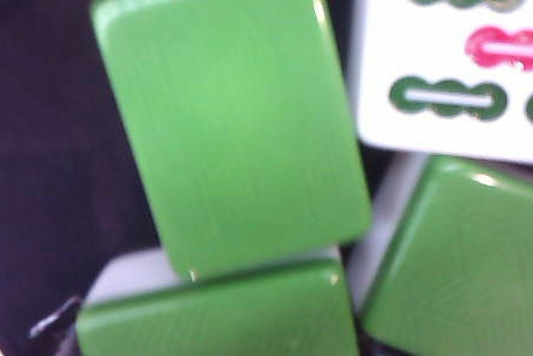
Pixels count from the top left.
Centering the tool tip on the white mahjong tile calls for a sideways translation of 4.1 cm right.
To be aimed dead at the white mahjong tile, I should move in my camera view up.
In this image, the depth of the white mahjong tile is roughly 7.6 cm.
